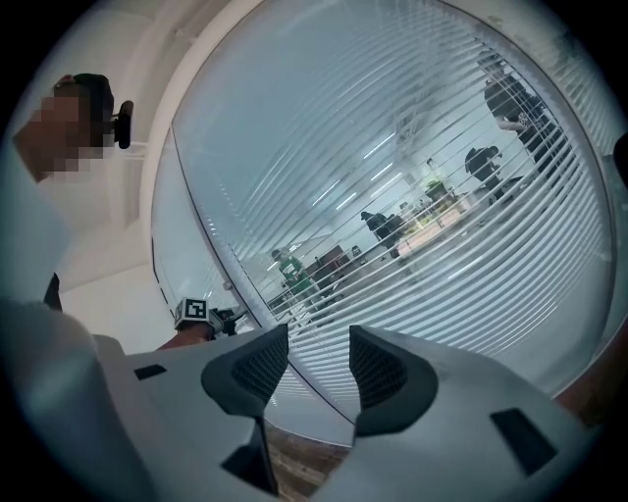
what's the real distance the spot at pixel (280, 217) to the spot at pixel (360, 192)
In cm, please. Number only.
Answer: 17.8
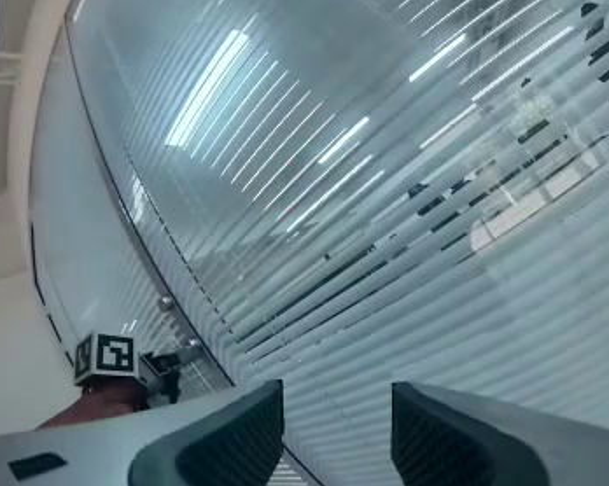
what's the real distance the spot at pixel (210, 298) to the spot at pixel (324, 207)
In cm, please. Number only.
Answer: 24.3
